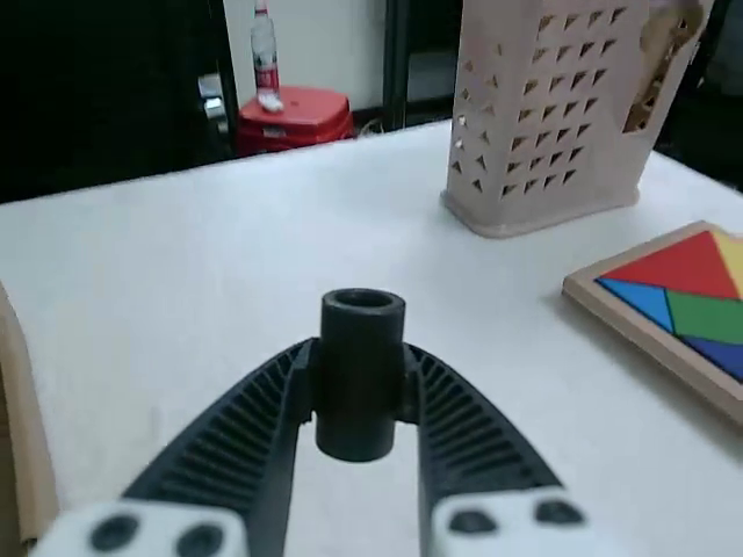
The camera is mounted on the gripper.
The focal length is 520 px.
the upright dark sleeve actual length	4 centimeters
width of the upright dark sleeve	2 centimeters
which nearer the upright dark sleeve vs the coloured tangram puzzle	the upright dark sleeve
